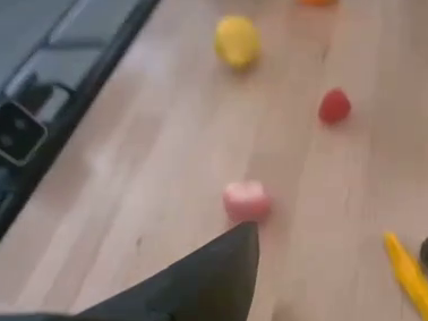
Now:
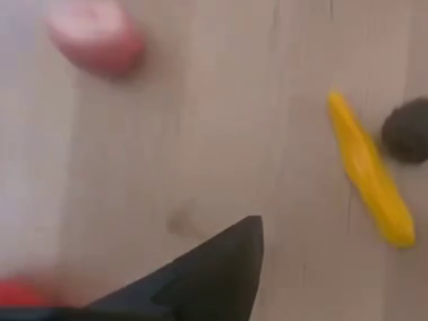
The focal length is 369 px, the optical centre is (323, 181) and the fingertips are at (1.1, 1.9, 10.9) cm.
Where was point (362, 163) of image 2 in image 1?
[409, 272]
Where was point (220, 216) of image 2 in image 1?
[314, 310]
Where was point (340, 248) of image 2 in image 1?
out of view
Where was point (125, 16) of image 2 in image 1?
[264, 190]
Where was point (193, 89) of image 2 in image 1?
[298, 231]
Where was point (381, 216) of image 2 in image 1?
[423, 307]
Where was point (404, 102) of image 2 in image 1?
out of view
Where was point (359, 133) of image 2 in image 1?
[405, 254]
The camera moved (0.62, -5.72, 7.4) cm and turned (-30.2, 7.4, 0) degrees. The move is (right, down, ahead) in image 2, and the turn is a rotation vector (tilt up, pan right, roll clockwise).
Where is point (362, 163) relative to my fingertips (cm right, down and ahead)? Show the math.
In image 1: (409, 272)
Lens distortion: small
With the camera's turn undone = (409, 272) rotated by (30.2, -7.4, 0) degrees = (360, 73)
Disparity in y = 73 − 163 = -90 px
Pixels from centre = 73 − 181 = -108 px
Depth = (focal length × move down − pixels from centre × move ahead) ÷ disparity = (369 × (-5.72) − (-108) × 7.4) ÷ (-90) = (-2110.68 − (-799.2)) ÷ (-90) = -1311.48 ÷ (-90) = 14.6 cm
Right of the camera = (x − centre x) × depth ÷ focal length = (362 − 323) × 14.6 ÷ 369 = 1.5 cm
Down from the camera = (y − centre y) × depth ÷ focal length = (163 − 181) × 14.6 ÷ 369 = -0.7 cm
Offset = (right, down, depth) − fingertips = (1.5, -0.7, 14.6) − (1.1, 1.9, 10.9) = (0.4, -2.6, 3.7) cm
Between the fingers? no
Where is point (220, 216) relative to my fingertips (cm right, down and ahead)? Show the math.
In image 1: (314, 310)
Lens distortion: small
With the camera's turn undone = (314, 310) rotated by (30.2, -7.4, 0) degrees = (266, 110)
Disparity in y = 110 − 216 = -106 px
Pixels from centre = 110 − 181 = -71 px
Depth = (focal length × move down − pixels from centre × move ahead) ÷ disparity = (369 × (-5.72) − (-71) × 7.4) ÷ (-106) = (-2110.68 − (-525.4)) ÷ (-106) = -1585.28 ÷ (-106) = 15.0 cm
Right of the camera = (x − centre x) × depth ÷ focal length = (220 − 323) × 15.0 ÷ 369 = -4.2 cm
Down from the camera = (y − centre y) × depth ÷ focal length = (216 − 181) × 15.0 ÷ 369 = 1.4 cm
Offset = (right, down, depth) − fingertips = (-4.2, 1.4, 15.0) − (1.1, 1.9, 10.9) = (-5.3, -0.5, 4.1) cm
Between the fingers? no
